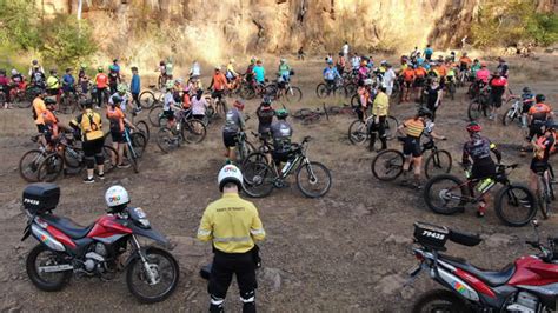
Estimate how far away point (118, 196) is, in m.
5.29
